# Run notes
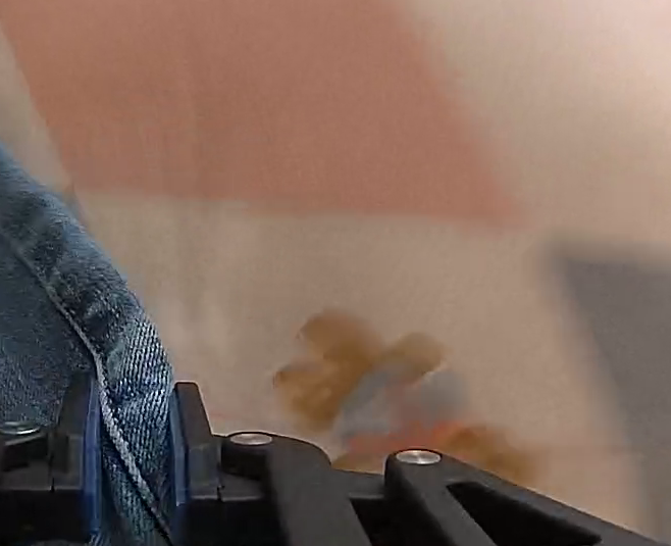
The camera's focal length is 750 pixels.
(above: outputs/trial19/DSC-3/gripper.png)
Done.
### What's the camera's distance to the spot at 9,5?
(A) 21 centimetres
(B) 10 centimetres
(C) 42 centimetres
A

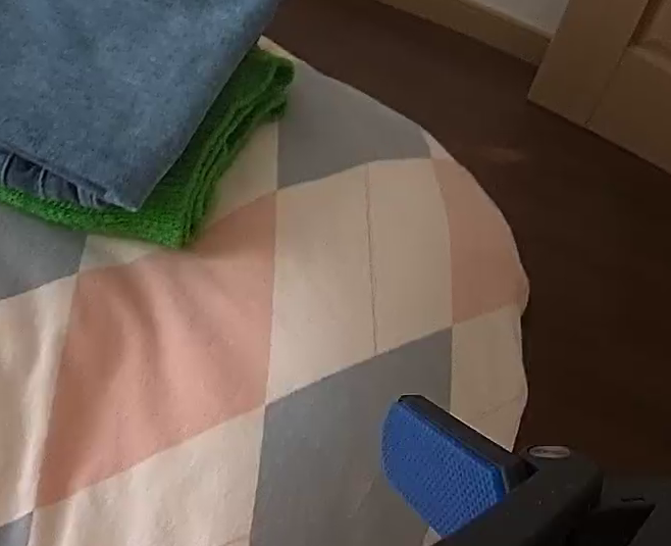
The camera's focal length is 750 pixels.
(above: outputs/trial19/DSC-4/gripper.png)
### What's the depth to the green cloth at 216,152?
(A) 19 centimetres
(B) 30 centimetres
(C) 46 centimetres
C

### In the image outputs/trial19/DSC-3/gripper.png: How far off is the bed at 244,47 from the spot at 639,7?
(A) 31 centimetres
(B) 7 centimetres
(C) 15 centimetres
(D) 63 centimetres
C

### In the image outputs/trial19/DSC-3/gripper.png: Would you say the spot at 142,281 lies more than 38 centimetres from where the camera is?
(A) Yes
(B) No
B

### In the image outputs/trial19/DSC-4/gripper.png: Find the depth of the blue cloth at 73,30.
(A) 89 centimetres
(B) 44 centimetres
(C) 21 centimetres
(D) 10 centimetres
B

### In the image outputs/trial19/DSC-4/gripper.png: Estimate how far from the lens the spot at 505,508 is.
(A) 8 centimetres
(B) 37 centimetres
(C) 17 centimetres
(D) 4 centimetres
A

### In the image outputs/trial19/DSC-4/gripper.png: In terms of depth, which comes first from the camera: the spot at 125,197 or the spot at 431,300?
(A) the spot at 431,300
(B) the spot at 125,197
B

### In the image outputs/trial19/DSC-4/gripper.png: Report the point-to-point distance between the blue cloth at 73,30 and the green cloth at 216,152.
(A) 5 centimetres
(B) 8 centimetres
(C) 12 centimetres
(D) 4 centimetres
C

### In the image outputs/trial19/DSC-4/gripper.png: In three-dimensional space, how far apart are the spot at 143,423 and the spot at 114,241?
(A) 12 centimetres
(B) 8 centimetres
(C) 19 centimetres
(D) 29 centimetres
A

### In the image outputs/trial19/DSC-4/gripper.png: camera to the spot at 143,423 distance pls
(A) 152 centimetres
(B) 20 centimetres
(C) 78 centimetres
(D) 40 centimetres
D

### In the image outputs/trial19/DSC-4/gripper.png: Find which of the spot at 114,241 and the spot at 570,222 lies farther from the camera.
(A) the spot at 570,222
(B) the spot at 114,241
A

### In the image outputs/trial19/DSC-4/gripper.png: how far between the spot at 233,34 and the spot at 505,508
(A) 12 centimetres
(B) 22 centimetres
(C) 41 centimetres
C

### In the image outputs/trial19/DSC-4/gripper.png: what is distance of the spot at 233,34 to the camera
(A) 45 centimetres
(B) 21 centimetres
A

